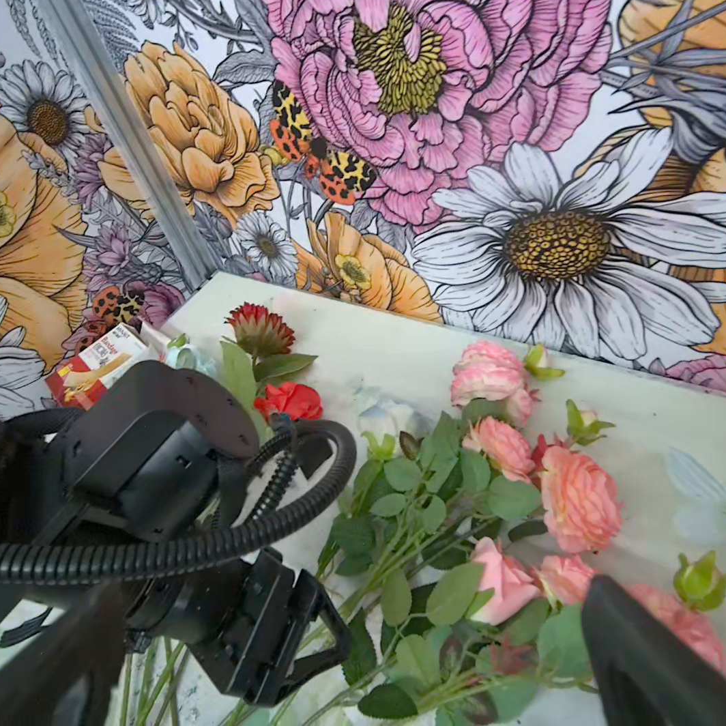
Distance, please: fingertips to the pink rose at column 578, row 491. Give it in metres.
Roughly 0.316 metres

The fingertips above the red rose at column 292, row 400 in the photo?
No

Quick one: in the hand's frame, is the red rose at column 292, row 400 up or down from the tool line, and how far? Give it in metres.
0.206 metres down

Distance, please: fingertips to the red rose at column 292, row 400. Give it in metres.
Roughly 0.431 metres

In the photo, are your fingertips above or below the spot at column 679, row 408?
Below

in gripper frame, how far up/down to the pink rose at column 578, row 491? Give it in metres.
0.169 metres down

